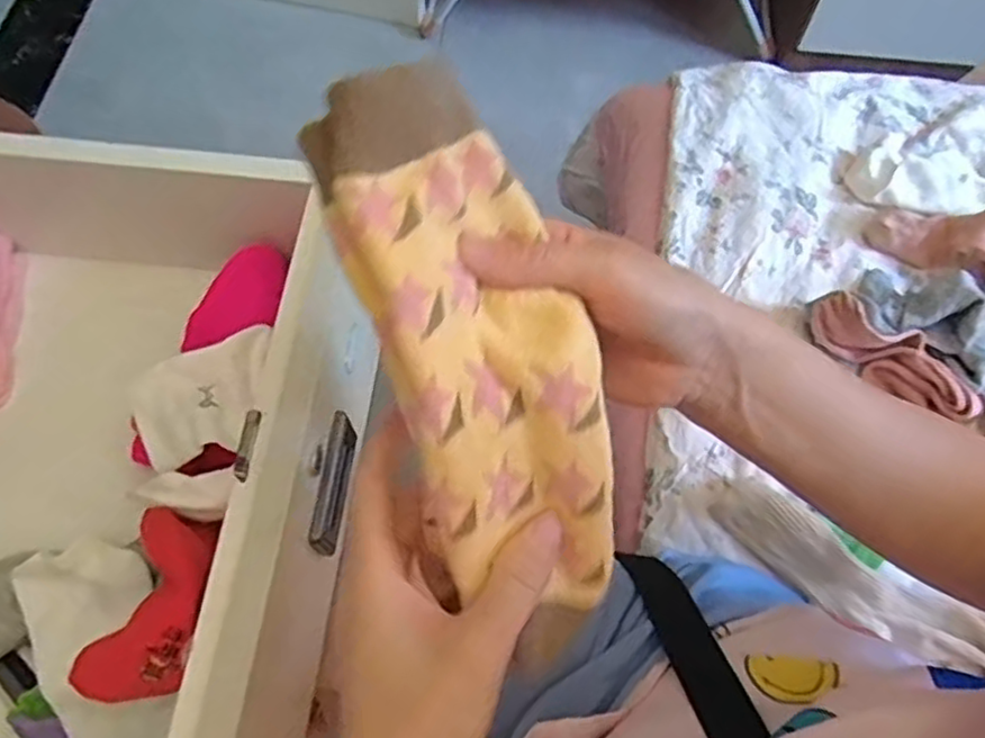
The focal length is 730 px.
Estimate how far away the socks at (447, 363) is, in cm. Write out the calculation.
Endpoints: (358, 73), (555, 657)
Actual size ≈ 23.0 cm
Apparent size = √((555 - 358)² + (657 - 73)²) = 616 px
Distance from the camera = focal length · actual size / apparent size = 730 · 23.0 / 616 = 27.3 cm
